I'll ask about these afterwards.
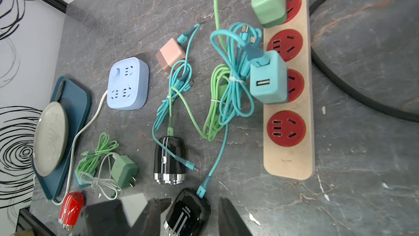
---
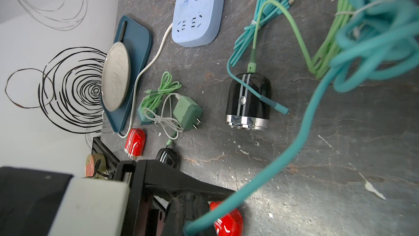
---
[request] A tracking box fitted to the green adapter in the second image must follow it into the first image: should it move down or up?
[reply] down
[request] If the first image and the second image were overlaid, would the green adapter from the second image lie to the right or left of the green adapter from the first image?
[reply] right
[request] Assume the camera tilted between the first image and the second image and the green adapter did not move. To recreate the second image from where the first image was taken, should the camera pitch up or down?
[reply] down
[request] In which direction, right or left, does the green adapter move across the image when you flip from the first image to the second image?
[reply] right
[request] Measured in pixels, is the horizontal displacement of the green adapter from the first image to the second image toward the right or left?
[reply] right
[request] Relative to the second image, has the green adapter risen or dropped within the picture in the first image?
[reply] dropped
